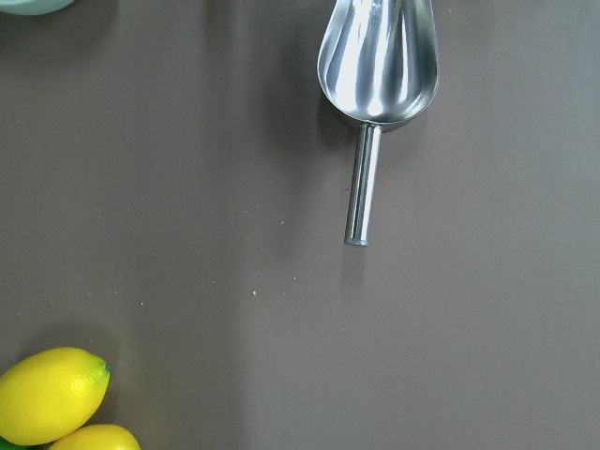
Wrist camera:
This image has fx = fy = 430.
[INFO] farther from lens, the point at x=165, y=120 or the point at x=55, y=417: The point at x=165, y=120.
[INFO] the point at x=336, y=356 depth estimate: 381 mm.
[INFO] the point at x=447, y=362 distance from viewpoint: 383 mm.
[INFO] estimated 3D distance, the point at x=248, y=259 to the point at x=165, y=120: 143 mm.
[INFO] the point at x=207, y=93 camera distance: 384 mm.
[INFO] true distance the point at x=447, y=362 to the point at x=207, y=93: 319 mm.
[INFO] distance the point at x=336, y=356 to the point at x=55, y=417: 222 mm.
[INFO] range to the point at x=64, y=92: 381 mm.
